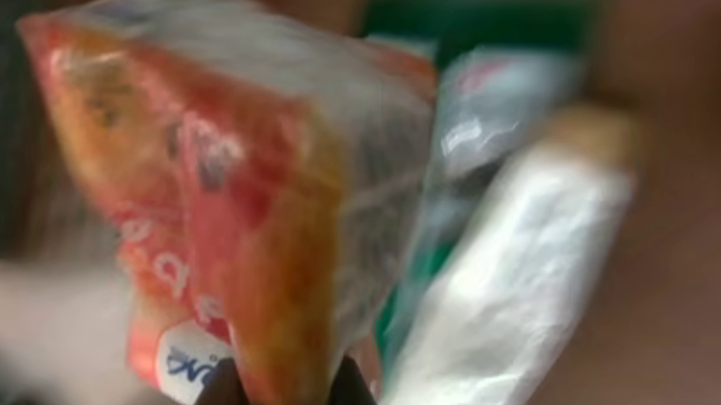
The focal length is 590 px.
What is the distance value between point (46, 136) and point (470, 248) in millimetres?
427

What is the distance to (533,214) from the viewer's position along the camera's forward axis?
307 mm

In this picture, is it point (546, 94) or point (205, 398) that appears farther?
point (546, 94)

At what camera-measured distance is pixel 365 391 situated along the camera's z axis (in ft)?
0.265

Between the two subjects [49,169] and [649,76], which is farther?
[49,169]

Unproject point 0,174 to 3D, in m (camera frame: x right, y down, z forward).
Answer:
(-0.355, -0.027, 0.534)

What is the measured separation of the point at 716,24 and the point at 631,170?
0.081 meters

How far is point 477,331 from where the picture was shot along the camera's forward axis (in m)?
0.329

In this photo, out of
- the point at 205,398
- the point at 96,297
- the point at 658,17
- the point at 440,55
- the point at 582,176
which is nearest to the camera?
the point at 205,398

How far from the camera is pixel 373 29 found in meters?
0.381

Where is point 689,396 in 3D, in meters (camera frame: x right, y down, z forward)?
(0.164, 0.098, 0.325)

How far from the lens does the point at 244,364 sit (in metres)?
0.079

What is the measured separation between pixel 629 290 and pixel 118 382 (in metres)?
0.411

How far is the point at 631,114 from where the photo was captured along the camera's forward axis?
0.328m

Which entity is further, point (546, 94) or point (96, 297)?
point (96, 297)

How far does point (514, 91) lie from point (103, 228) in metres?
0.364

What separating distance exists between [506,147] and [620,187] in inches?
2.50

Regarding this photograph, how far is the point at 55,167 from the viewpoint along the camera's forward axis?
529mm

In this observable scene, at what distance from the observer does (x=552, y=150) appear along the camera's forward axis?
30.1 centimetres

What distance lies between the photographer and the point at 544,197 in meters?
0.303

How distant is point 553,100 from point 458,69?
55 millimetres

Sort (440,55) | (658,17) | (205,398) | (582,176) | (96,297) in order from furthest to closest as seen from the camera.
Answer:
(96,297)
(440,55)
(658,17)
(582,176)
(205,398)

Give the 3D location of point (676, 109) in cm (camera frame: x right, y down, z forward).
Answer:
(15.9, -4.8, 32.0)
